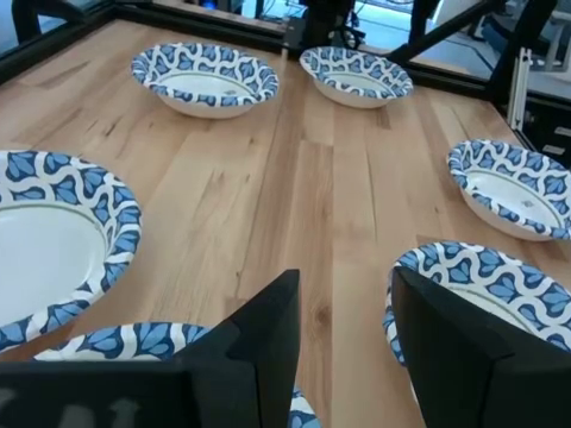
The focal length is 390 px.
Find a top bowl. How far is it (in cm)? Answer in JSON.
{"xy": [368, 73], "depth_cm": 67.5}
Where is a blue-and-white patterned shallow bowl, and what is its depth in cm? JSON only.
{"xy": [526, 195], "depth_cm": 50.2}
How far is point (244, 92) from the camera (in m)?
0.553
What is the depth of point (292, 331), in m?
0.084
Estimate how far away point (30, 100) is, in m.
0.437
